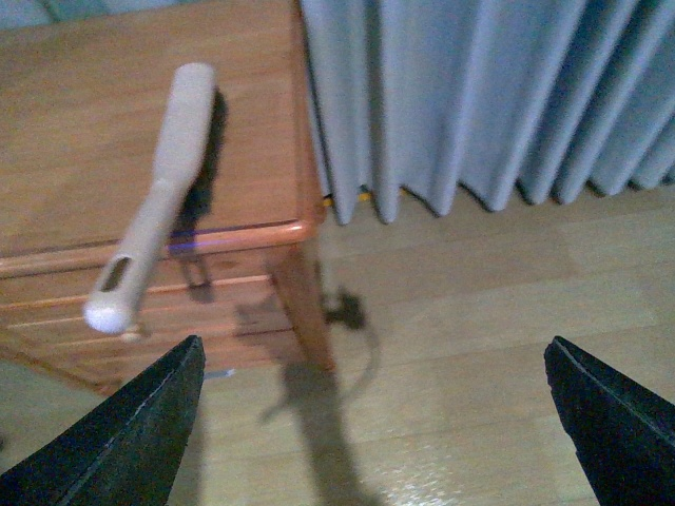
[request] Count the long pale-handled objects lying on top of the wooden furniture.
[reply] One
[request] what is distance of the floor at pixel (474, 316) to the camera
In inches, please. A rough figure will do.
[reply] approximately 29in
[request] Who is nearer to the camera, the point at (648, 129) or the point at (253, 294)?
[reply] the point at (253, 294)
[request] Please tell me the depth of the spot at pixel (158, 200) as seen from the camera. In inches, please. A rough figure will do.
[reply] approximately 11in
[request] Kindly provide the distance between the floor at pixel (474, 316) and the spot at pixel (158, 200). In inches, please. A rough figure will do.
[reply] approximately 23in
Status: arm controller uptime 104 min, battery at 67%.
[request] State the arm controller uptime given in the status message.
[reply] 104 min
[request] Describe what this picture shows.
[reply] A long, pale-handled object lies across the edge of a brown wooden piece of furniture, beside blue-grey curtains and a light wood-look floor, with two black gripper fingers in the foreground.
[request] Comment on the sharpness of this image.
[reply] The image is somewhat soft and blurry.
